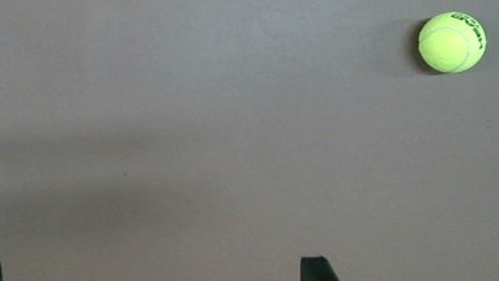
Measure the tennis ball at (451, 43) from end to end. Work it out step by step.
Real size ≈ 6.5 cm
Opposite edges: (451, 12), (451, 72)
Size in the image = 72 - 12 = 60 px
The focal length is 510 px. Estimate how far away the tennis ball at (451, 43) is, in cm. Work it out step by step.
Depth = focal length × real size / size in the image = 510 × 6.5 / 60 = 55.2 cm
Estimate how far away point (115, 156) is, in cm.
59.8
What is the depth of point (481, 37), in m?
0.535
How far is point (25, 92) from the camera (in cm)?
59.5
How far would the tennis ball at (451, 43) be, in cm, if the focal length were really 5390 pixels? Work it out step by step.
Depth = focal length × real size / size in the image = 5390 × 6.5 / 60 = 583.9 cm
